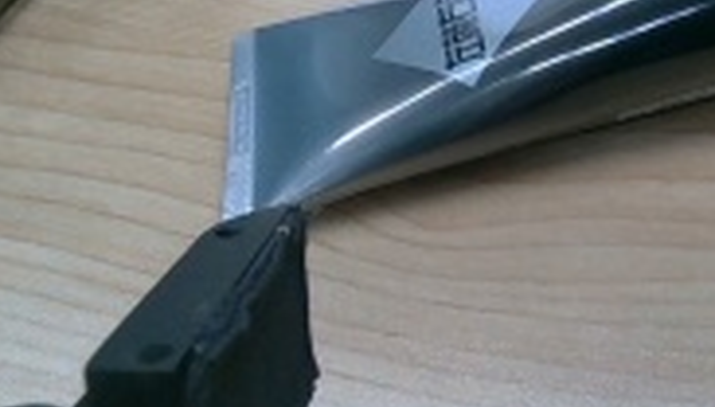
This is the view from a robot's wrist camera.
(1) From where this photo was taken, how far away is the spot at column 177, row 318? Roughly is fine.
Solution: 3 inches
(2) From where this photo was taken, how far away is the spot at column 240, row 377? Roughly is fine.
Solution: 3 inches
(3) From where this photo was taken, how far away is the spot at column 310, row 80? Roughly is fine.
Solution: 7 inches
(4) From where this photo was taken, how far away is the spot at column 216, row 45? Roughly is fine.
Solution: 9 inches
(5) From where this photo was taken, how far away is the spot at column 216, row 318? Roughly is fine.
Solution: 3 inches
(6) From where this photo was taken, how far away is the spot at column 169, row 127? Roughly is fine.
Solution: 8 inches
